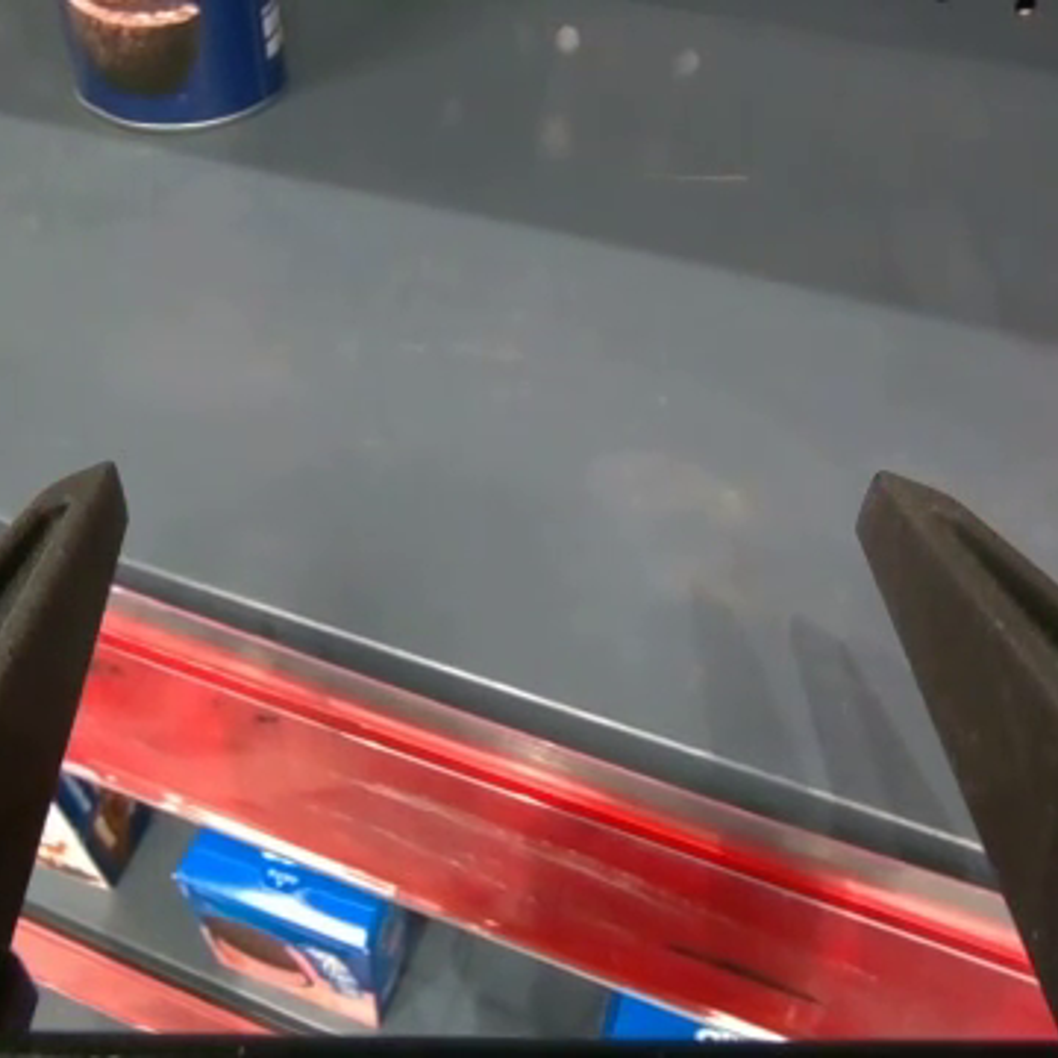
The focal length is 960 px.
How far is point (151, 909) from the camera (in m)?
0.538
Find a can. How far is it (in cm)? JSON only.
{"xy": [177, 60], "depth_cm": 25.6}
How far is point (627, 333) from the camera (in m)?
0.214
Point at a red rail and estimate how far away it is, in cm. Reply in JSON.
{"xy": [680, 897], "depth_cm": 15.5}
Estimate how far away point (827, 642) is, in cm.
16.3
